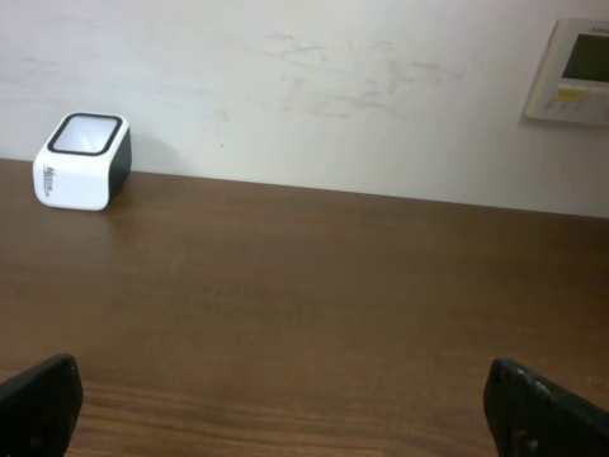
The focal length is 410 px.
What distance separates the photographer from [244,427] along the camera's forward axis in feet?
0.888

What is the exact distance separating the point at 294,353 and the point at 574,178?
53.2cm

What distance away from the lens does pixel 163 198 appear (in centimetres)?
54.6

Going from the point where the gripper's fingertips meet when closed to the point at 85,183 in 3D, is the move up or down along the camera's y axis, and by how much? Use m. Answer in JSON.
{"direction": "up", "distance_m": 0.088}

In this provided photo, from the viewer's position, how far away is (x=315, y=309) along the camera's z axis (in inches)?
15.21

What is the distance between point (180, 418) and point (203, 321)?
94 millimetres

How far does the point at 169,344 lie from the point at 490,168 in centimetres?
51.4

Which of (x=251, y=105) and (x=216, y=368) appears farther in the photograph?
(x=251, y=105)

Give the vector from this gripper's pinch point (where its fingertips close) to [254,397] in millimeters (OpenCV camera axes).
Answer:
(-30, 86, 197)

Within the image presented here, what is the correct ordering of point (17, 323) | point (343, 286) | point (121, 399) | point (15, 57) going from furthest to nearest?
point (15, 57)
point (343, 286)
point (17, 323)
point (121, 399)

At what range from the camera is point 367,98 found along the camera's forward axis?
568 mm

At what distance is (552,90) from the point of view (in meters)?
0.558

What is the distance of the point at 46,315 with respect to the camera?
1.092 ft

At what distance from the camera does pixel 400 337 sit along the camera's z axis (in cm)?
36.9

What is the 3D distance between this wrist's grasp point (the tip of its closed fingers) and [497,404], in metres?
0.048

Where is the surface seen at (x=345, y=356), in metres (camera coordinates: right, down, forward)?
(0.033, 0.104, 0.340)

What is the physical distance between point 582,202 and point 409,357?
47.7cm

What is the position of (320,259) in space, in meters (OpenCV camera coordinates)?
(0.017, 0.035, 0.460)

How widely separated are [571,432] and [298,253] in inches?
15.79

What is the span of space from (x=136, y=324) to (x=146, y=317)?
11 mm

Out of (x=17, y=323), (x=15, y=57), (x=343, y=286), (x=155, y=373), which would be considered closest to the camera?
(x=155, y=373)

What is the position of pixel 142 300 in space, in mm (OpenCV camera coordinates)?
(-147, 65, 366)

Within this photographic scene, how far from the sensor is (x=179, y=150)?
60.4 centimetres

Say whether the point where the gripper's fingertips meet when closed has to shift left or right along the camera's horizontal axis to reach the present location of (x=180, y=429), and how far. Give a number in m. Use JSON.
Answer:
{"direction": "left", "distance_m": 0.075}

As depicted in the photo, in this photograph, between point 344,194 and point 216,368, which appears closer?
point 216,368

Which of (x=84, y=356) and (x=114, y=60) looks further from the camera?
(x=114, y=60)

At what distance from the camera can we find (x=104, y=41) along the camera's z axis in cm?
53.1
